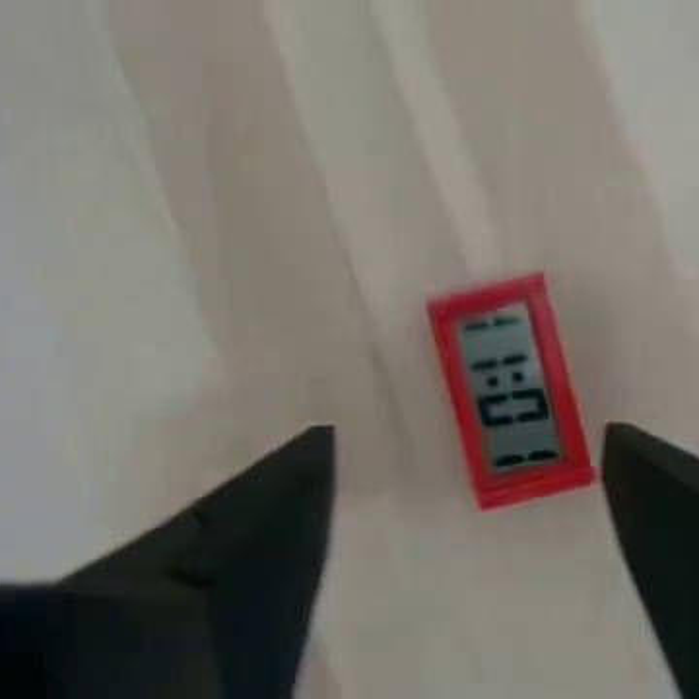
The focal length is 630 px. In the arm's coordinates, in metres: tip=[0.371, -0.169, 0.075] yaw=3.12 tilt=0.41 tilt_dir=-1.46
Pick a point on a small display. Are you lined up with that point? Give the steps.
Small display: pixel (499, 350)
Going straight down, the gripper lands at: (468, 423)
Offset right in the picture ~ 0.010 m
Offset up in the picture ~ 0.021 m
Picture right, in the arm's axes = (cos(yaw), sin(yaw)) = (cos(3.12), sin(3.12)) = (-1.000, 0.022)
Picture up, in the arm's axes = (-sin(yaw), cos(yaw)) = (-0.022, -1.000)
Move = offset right * picture right + offset up * picture up = 0.010 * (-1.000, 0.022) + 0.021 * (-0.022, -1.000) = (-0.010, -0.021) m
New position = tip + move = (0.371, -0.169) + (-0.010, -0.021) = (0.361, -0.190) m
Length of the move = sqrt((-0.010)**2 + (-0.021)**2) = 0.023 m
Lined up (within 0.02 m)? 0.023 >= 0.02, so no
